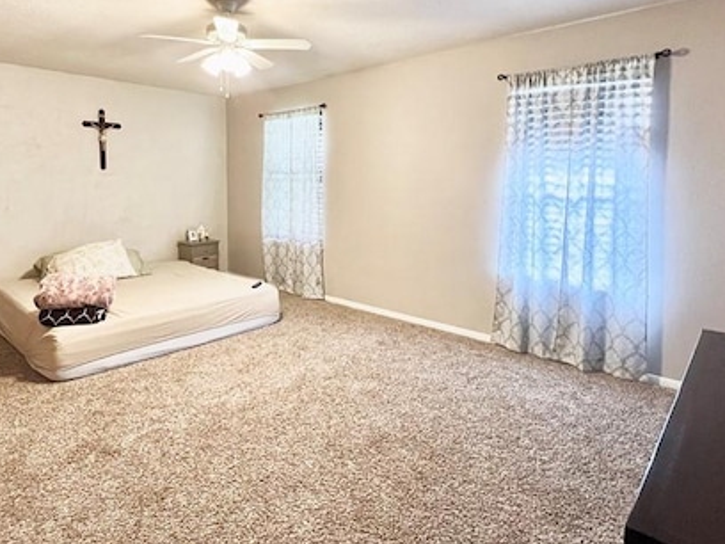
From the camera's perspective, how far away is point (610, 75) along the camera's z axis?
3.10m

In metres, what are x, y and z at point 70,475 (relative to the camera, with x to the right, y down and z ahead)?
(-1.32, 0.89, 2.10)

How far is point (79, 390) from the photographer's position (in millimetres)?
2858

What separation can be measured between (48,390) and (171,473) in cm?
130

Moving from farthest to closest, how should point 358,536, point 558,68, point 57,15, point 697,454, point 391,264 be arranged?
point 391,264
point 558,68
point 57,15
point 358,536
point 697,454

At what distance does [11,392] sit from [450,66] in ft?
13.0

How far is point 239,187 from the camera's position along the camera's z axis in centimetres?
578

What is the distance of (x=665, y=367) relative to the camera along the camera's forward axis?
10.8 feet

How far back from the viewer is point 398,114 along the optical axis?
420 centimetres

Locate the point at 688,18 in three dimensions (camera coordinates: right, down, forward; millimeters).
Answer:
(1943, -1544, 2864)

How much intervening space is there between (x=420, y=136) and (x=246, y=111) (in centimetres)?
254

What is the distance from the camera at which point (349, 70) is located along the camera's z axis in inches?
174

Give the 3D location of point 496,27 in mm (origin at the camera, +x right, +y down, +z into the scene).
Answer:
(954, -1778, 3291)

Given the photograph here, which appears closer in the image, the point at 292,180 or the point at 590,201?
the point at 590,201

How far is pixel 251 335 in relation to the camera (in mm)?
3963

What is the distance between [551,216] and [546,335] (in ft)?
2.85

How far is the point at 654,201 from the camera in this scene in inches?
123

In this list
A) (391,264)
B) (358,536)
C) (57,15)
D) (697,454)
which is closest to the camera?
(697,454)

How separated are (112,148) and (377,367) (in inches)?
146

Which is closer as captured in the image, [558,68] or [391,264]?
[558,68]

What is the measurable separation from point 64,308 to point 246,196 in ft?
10.0

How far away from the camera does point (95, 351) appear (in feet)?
9.90

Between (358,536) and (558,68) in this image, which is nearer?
(358,536)
